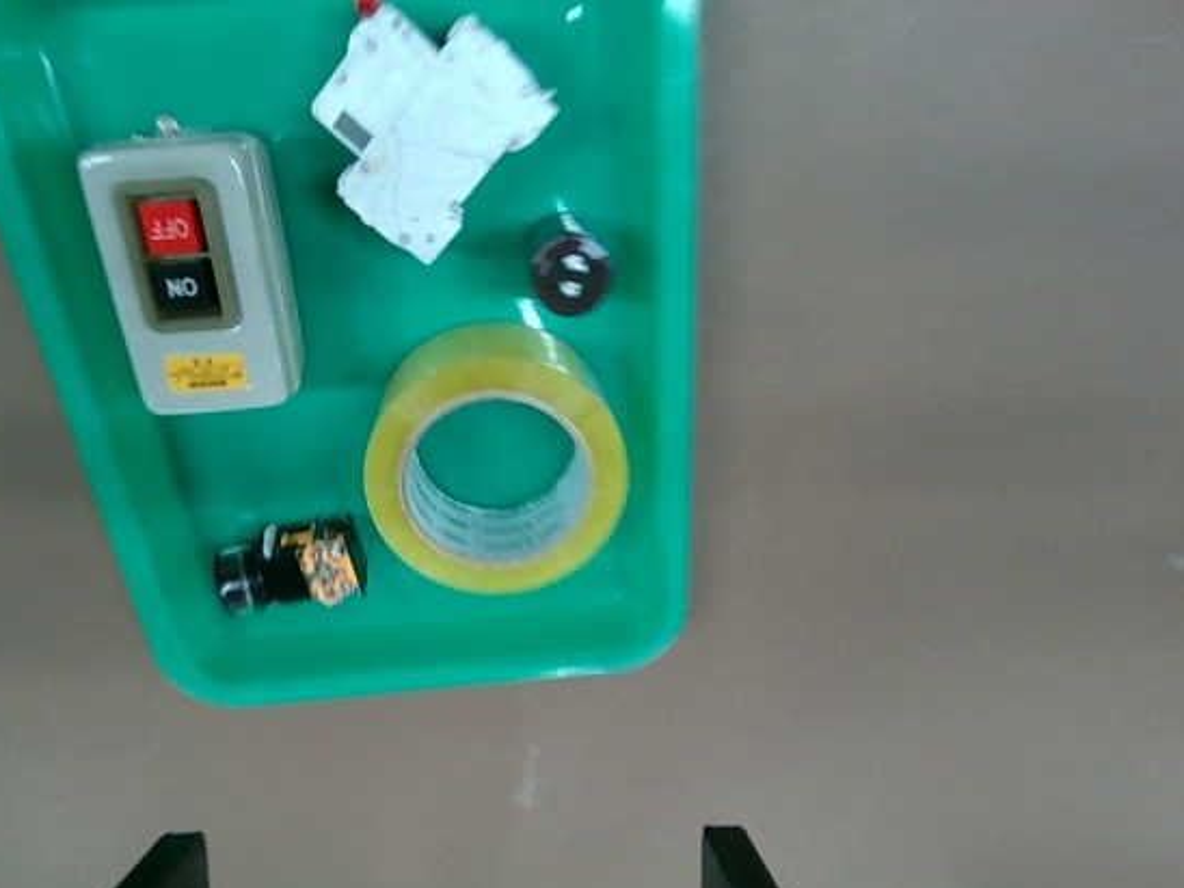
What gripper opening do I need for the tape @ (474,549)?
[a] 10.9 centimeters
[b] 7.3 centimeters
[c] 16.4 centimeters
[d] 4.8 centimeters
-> a
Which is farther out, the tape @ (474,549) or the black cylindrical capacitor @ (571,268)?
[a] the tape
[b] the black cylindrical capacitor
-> a
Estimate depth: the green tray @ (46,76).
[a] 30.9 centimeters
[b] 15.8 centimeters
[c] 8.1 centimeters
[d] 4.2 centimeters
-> a
